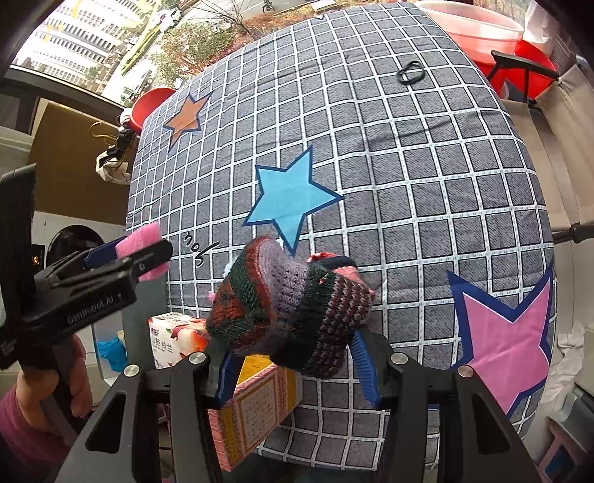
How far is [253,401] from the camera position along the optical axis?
0.503 ft

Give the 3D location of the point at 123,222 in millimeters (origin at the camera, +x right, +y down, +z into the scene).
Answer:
(-1204, -149, 1267)

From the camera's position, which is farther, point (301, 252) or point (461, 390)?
point (301, 252)

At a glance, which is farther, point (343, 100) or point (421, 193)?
point (343, 100)

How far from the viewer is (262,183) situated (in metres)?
0.297

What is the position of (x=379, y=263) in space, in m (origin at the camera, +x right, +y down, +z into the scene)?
(0.084, 0.022, 0.224)

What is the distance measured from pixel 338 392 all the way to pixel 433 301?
14.8cm

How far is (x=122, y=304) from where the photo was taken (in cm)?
10.1

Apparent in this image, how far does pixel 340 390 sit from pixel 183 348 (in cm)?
19.6

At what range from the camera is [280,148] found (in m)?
0.294

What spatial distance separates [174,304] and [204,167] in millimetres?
239

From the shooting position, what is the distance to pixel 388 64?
0.239 m

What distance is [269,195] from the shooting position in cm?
29.1

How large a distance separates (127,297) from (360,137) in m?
0.269

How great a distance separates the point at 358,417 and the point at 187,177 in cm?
44.5

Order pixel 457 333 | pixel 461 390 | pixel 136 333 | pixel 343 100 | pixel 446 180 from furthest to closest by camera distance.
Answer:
1. pixel 136 333
2. pixel 343 100
3. pixel 446 180
4. pixel 457 333
5. pixel 461 390

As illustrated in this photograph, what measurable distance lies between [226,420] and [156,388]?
0.100m

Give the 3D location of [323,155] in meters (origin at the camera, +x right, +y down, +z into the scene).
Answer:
(0.032, -0.104, 0.265)

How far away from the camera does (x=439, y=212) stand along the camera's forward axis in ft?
0.666

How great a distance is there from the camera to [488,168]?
17.6cm

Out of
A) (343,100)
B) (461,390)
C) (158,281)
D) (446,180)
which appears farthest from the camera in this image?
(158,281)

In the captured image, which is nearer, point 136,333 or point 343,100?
point 343,100

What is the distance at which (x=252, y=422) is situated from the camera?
0.480ft
